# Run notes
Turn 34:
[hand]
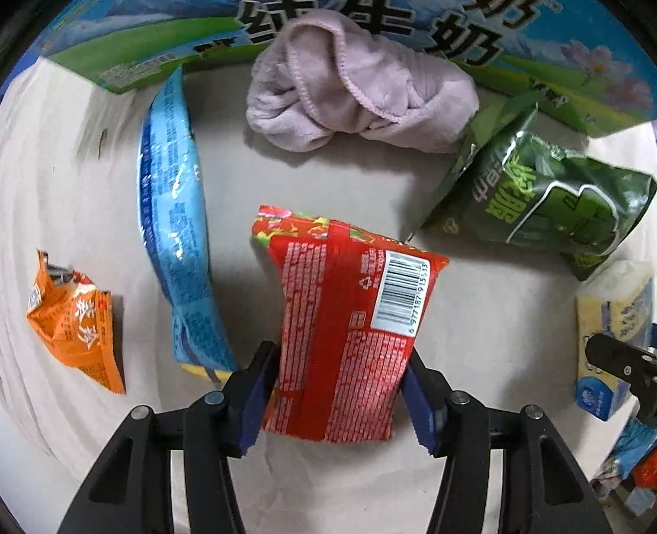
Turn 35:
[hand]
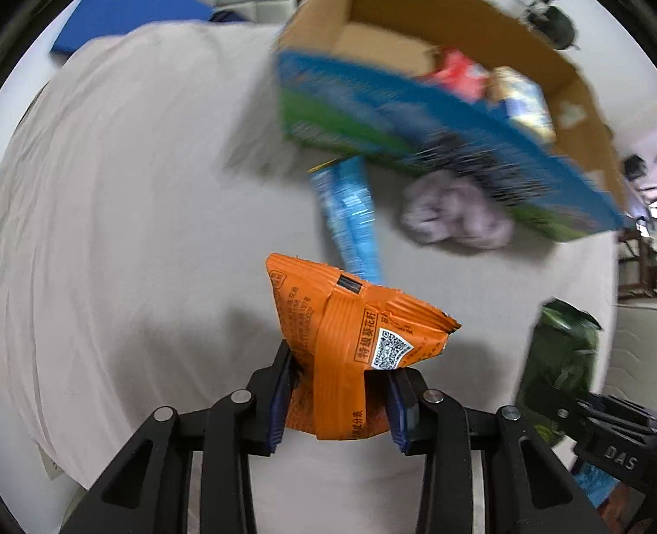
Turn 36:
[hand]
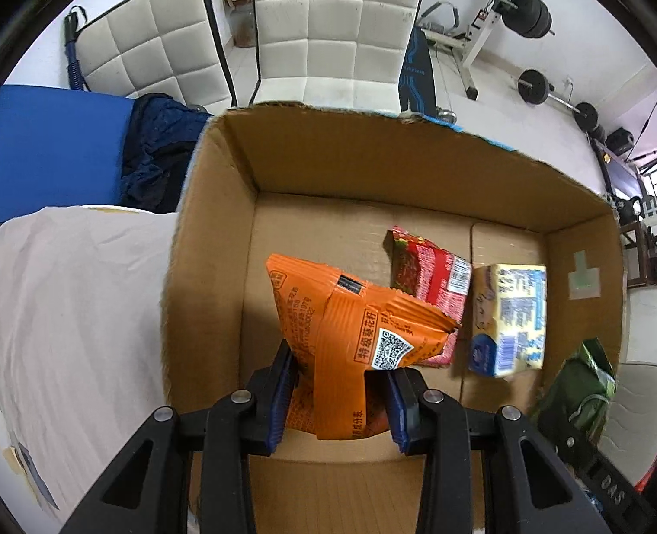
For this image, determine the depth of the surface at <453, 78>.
about 46 in

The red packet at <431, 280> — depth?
about 8 in

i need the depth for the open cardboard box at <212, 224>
about 6 in

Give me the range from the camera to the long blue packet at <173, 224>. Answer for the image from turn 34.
about 4 in

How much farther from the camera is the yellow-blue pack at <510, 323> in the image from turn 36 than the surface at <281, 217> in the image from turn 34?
3 in

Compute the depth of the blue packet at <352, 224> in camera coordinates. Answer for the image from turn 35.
about 8 in

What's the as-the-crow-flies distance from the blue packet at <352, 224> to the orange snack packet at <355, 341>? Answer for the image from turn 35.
about 6 in

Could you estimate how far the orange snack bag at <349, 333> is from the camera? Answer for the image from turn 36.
about 3 in

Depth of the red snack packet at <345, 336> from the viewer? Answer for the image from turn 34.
about 4 in

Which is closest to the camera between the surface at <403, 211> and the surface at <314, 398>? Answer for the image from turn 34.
the surface at <314, 398>

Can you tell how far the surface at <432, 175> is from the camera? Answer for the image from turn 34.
about 5 in

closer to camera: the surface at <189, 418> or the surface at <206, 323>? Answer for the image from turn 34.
the surface at <189, 418>

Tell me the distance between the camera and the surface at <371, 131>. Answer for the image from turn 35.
about 7 in

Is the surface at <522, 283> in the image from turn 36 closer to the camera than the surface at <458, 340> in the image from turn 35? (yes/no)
yes

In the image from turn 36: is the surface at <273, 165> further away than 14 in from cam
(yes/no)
no

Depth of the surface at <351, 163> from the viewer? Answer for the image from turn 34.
about 5 in

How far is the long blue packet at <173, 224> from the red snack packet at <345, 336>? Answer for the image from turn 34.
about 4 in

